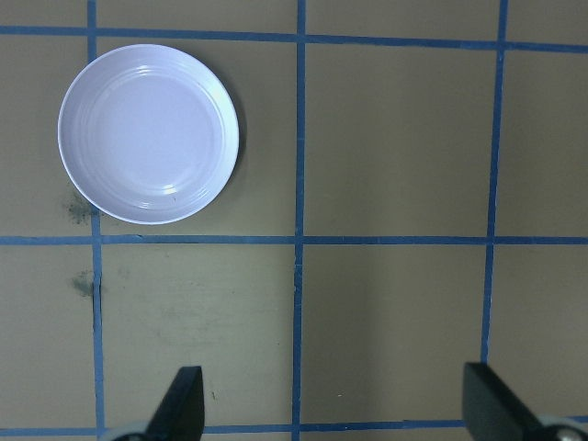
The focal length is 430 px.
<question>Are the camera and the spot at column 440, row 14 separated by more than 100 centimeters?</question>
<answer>no</answer>
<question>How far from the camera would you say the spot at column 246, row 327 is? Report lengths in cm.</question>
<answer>52.1 centimeters</answer>
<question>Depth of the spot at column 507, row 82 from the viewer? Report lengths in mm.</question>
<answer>518 millimeters</answer>
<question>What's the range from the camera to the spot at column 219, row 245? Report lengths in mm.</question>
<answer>511 millimeters</answer>
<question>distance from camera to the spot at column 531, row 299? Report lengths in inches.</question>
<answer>21.3 inches</answer>
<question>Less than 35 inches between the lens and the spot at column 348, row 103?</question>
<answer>yes</answer>
